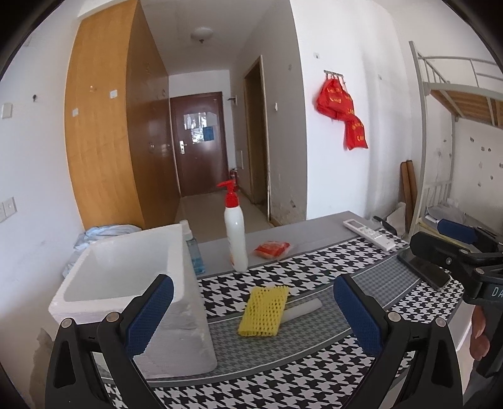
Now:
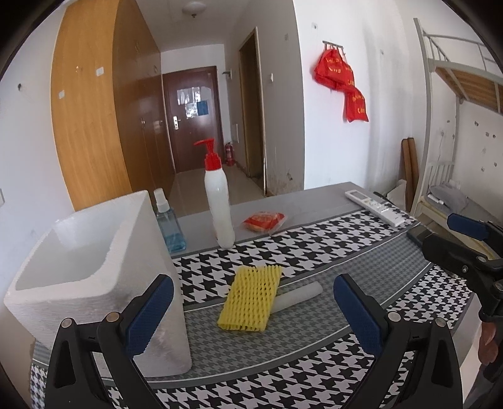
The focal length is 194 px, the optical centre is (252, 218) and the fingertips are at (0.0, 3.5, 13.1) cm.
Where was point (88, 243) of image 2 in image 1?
[126, 265]
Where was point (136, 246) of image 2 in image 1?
[185, 270]
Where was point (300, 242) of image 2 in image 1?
[303, 267]
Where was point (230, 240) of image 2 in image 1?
[244, 265]
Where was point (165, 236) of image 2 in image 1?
[191, 262]
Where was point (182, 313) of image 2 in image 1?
[207, 325]
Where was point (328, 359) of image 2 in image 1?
[327, 357]
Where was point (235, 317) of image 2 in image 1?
[253, 325]
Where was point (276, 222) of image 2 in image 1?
[283, 250]
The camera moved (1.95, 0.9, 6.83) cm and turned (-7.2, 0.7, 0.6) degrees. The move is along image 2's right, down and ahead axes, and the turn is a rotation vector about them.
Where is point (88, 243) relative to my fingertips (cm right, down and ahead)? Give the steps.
Same point in image 1: (126, 265)
Lens distortion: too large to triangulate
Depth by eye ≈ 20.1 cm
Right of the camera ≈ -23.4 cm
Down from the camera ≈ 3.6 cm
From the fingertips = (right, down, depth) - fingertips = (-23.4, 3.6, 20.1) - (0.0, 3.5, 13.1) = (-23.4, 0.1, 7.0) cm
Between the fingers? no
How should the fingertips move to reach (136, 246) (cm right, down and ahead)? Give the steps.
Same point in image 1: (185, 270)
Lens distortion: too large to triangulate
Depth by eye ≈ 13.7 cm
Right of the camera ≈ -9.5 cm
Down from the camera ≈ 2.3 cm
From the fingertips = (right, down, depth) - fingertips = (-9.5, 2.3, 13.7) - (0.0, 3.5, 13.1) = (-9.5, -1.2, 0.6) cm
Between the fingers? no
